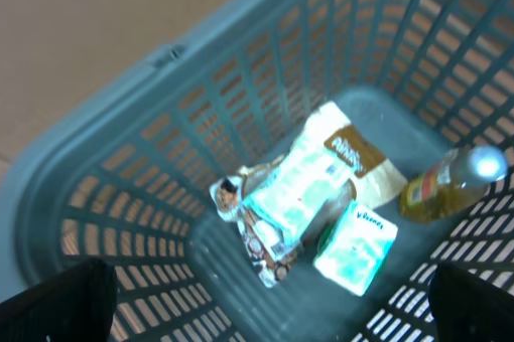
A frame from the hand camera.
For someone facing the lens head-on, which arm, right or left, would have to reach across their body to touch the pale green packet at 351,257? Right.
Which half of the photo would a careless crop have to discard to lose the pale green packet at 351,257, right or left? Right.
